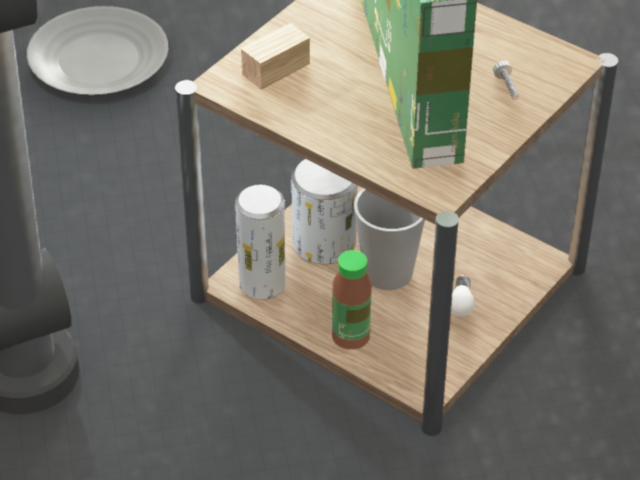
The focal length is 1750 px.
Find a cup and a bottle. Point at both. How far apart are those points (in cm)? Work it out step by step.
Cup: at (387, 240), depth ≈ 191.6 cm
Bottle: at (351, 302), depth ≈ 186.9 cm
Difference in the image plane ≈ 7.7 cm
Depth difference = 191.6 - 186.9 = 4.7 cm
Total distance = √(difference in the image plane² + depth difference²) = √(7.7² + 4.7²) = 9.0 cm
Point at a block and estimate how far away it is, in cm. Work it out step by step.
Pixel: (275, 56)
Opposite edges: (242, 73), (309, 38)
Span in the image = √((309 - 242)² + (73 - 38)²) = 76 px
Real span ≈ 7.7 cm
Distance from the camera = focal length · real span / span in the image = 1750 · 7.7 / 76 = 177.3 cm
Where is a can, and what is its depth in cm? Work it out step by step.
Pixel: (322, 214)
Opposite edges: (292, 211), (354, 211)
Span in the image = 354 - 292 = 62 px
Real span ≈ 7.0 cm
Distance from the camera = focal length · real span / span in the image = 1750 · 7.0 / 62 = 197.6 cm
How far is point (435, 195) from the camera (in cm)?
166.9
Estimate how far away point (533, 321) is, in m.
1.973
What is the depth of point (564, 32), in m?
2.348
